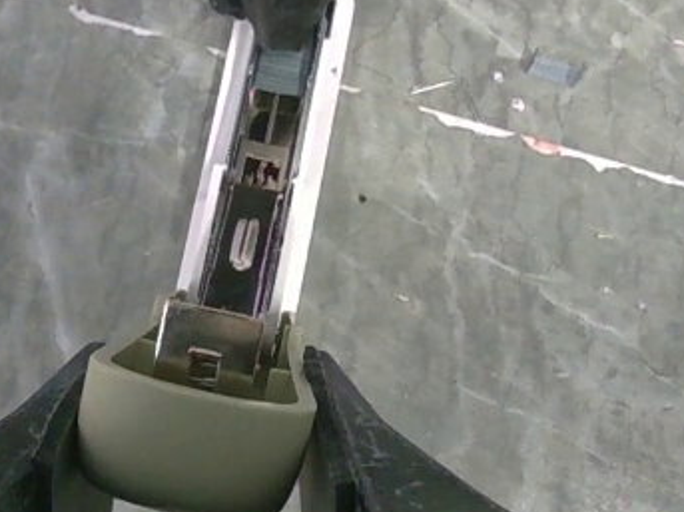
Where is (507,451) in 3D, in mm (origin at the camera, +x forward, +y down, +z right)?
(215, 48, 39)

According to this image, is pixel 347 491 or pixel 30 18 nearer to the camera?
pixel 347 491

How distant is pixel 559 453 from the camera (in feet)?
0.705

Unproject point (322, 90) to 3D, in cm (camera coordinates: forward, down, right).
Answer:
(21.7, -4.1, -0.6)

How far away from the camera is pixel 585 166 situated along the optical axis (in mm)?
228

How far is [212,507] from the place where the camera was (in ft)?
0.334

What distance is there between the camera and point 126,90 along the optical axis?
22.6 cm

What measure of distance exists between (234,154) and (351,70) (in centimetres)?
4.6

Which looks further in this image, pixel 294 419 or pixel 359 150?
pixel 359 150

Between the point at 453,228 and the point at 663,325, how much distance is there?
0.056 m

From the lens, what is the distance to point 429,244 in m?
0.222

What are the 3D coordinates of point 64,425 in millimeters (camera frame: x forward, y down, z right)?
(103, 21, -34)

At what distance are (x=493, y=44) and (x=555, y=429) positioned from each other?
0.100 meters

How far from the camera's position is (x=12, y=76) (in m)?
0.225

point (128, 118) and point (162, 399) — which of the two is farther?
point (128, 118)

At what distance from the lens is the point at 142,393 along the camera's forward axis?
102 millimetres

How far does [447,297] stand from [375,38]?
0.071 metres

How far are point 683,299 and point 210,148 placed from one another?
0.124 meters

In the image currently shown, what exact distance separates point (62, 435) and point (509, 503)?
5.53 inches

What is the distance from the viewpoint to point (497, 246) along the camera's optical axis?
223 mm

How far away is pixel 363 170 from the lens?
22.5 centimetres
